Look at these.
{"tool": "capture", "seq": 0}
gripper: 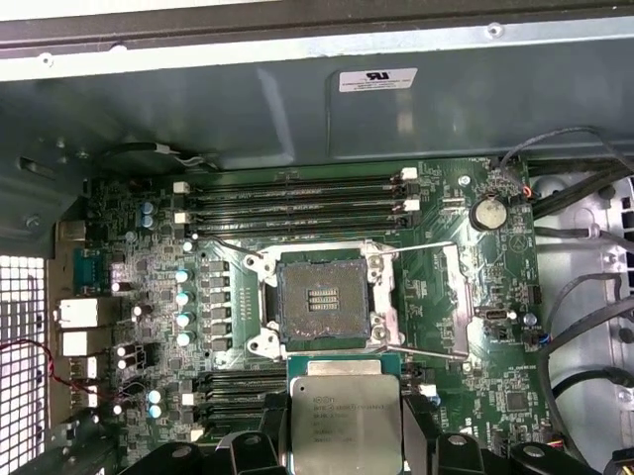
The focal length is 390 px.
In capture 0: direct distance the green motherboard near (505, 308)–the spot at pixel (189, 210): 22 cm.
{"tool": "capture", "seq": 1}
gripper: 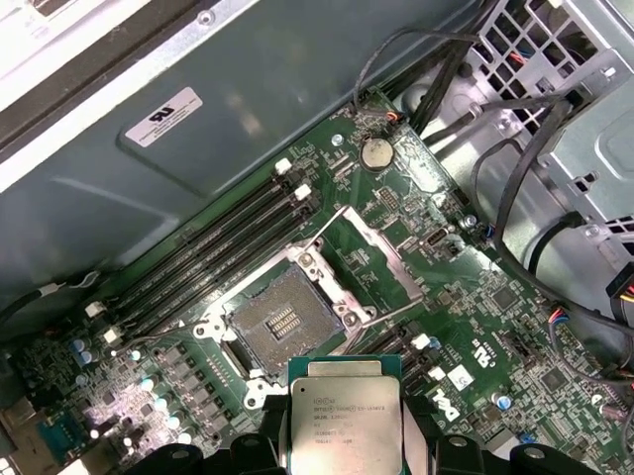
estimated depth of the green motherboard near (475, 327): 25 cm.
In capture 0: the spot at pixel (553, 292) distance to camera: 27 cm.
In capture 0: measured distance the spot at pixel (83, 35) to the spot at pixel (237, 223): 15 cm.
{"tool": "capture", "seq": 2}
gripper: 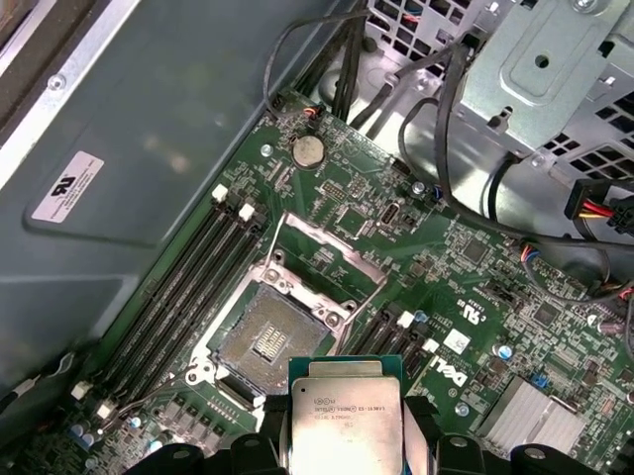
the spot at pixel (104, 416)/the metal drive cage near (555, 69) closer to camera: The metal drive cage near (555, 69).
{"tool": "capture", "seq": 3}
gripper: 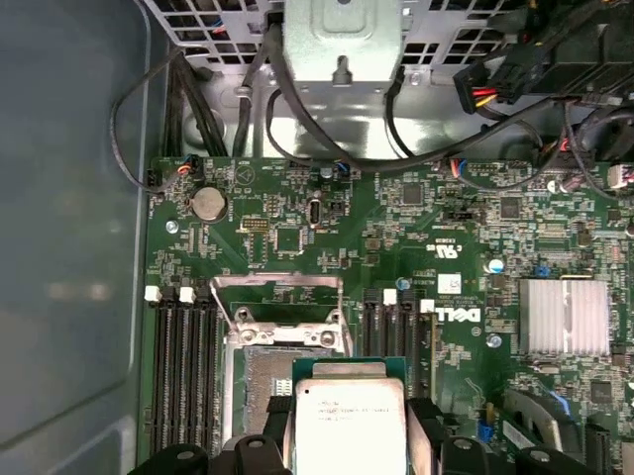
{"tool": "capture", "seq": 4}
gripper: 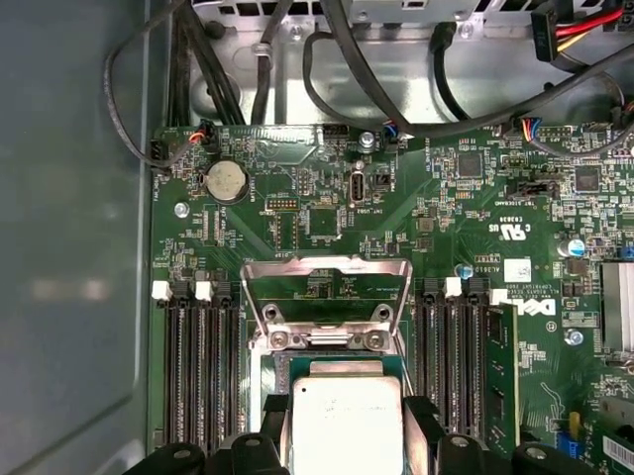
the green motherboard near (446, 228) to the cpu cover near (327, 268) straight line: 6 cm.
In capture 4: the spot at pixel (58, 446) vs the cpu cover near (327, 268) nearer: The spot at pixel (58, 446).
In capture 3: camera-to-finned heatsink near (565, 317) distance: 22 cm.
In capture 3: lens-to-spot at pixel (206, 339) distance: 23 cm.
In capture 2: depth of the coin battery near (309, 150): 25 cm.
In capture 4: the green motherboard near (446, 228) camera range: 20 cm.
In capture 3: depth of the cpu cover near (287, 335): 23 cm.
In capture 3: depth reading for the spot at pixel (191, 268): 24 cm.
